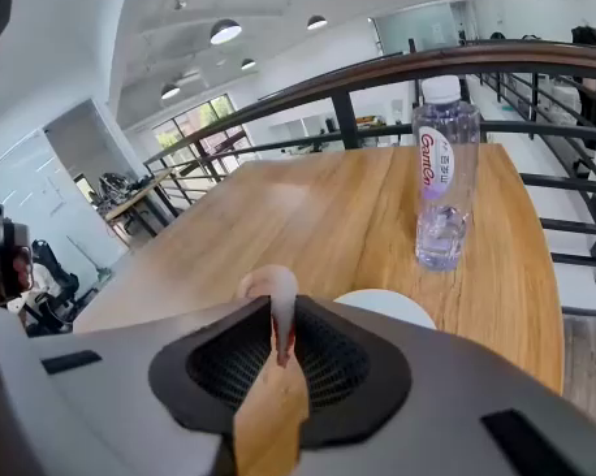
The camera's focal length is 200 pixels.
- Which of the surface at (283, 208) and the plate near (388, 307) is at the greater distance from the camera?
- The surface at (283, 208) is further.
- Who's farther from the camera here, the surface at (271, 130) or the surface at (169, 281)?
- The surface at (271, 130) is more distant.
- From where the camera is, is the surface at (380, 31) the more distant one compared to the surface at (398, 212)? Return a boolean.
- true
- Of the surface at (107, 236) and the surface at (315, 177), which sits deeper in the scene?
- The surface at (107, 236) is farther.
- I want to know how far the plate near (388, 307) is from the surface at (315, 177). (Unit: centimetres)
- Around 39.9 centimetres, point to point.
